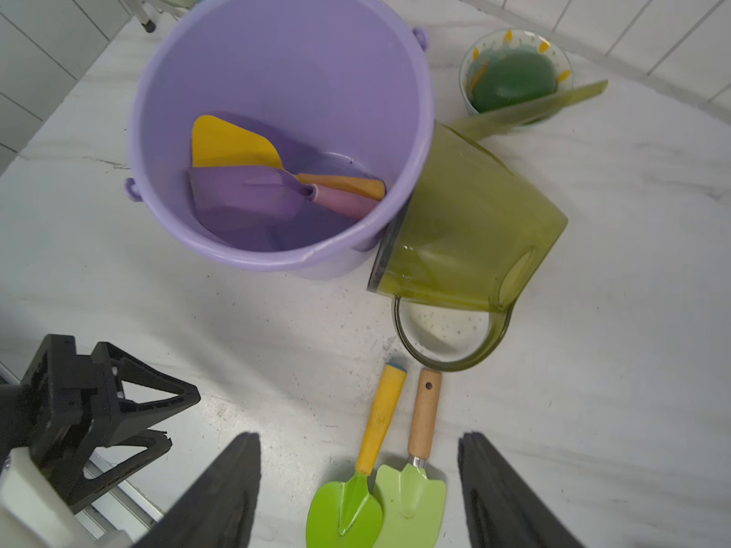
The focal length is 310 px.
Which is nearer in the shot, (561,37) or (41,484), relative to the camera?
(41,484)

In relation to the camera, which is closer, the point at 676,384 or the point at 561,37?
the point at 676,384

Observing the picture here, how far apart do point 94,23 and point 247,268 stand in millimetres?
574

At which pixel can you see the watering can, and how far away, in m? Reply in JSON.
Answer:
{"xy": [470, 227], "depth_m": 0.271}

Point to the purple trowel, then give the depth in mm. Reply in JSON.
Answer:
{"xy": [243, 192], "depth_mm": 248}

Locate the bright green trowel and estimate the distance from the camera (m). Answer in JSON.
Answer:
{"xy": [380, 418], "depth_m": 0.310}

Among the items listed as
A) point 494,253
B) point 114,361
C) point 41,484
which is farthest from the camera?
point 494,253

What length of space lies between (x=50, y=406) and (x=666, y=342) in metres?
0.526

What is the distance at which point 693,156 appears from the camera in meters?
0.383

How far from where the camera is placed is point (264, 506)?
32.0 cm

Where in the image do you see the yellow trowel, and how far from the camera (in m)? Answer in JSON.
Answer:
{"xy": [227, 142], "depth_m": 0.277}

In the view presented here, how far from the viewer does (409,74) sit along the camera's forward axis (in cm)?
22.1

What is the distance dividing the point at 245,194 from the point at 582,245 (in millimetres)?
371

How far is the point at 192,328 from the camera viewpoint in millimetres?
359

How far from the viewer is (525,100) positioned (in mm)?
335

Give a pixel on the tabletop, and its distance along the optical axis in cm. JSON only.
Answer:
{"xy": [645, 332], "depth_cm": 34.2}

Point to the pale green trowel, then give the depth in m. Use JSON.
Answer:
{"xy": [423, 418], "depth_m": 0.311}

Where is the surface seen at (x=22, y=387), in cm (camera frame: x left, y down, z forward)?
(19.2, 5.9, 16.7)

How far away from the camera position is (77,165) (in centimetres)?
40.9

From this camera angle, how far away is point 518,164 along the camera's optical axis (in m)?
0.388

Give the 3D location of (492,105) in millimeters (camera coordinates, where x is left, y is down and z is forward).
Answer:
(-141, -175, 344)

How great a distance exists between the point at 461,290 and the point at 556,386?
6.21 inches

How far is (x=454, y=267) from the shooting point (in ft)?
0.911
